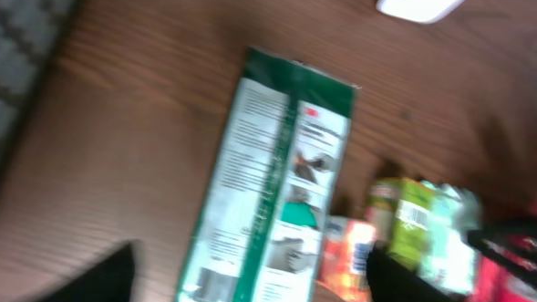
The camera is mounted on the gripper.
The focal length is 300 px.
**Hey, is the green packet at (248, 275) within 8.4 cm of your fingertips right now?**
No.

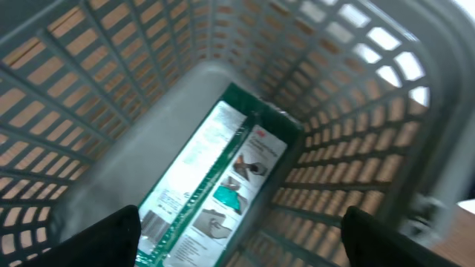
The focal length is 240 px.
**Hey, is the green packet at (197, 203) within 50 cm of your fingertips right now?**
Yes.

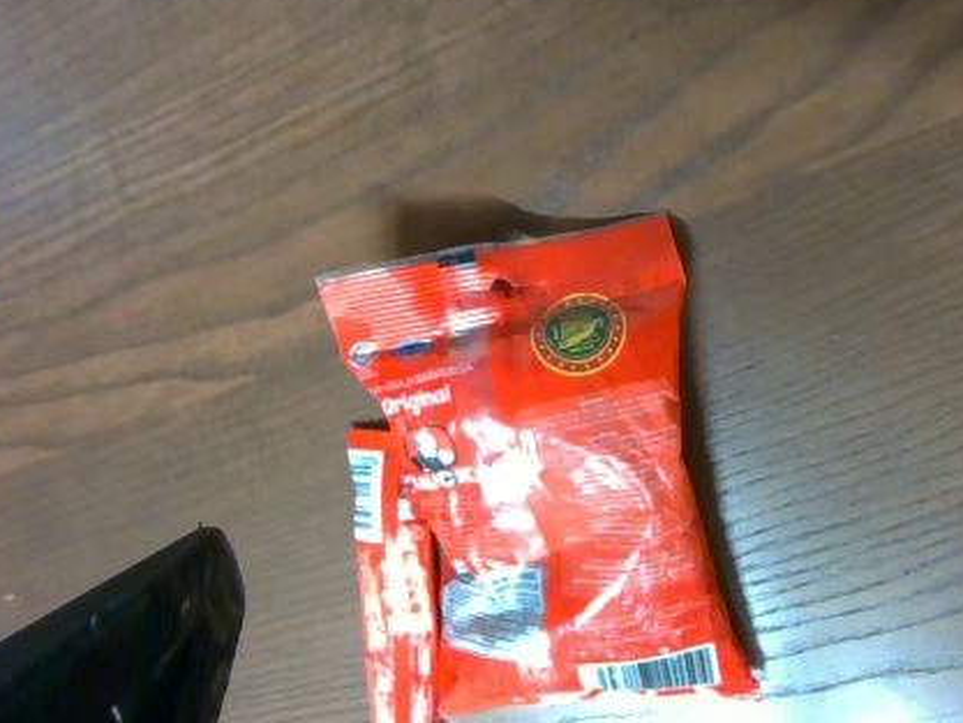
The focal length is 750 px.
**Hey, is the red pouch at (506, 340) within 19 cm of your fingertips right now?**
Yes.

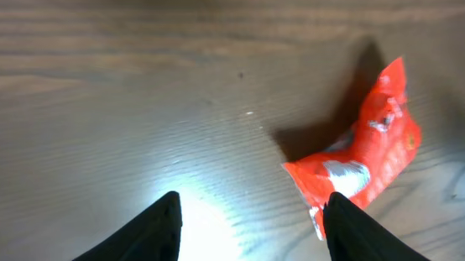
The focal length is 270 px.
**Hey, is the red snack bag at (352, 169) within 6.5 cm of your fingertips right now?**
No.

